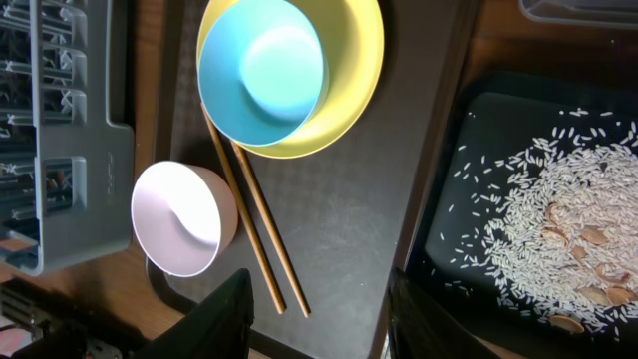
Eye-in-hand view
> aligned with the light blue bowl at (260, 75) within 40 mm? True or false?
false
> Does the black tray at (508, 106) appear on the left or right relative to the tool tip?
right
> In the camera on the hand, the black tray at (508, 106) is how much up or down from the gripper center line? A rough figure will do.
A correction of 20 mm up.
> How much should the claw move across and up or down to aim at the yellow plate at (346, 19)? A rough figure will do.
Go 24 mm right and 80 mm up.
